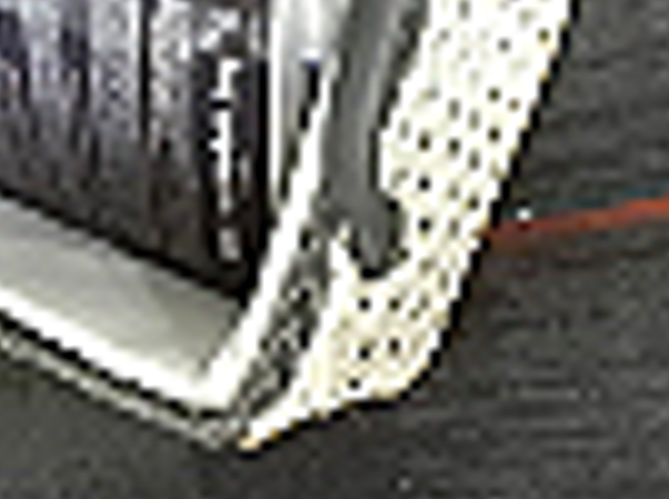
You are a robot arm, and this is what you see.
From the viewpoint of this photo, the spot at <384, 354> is 33 cm away.
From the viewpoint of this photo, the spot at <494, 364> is 40 cm away.
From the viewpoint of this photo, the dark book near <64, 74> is 36 cm away.
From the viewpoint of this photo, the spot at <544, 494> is 39 cm away.
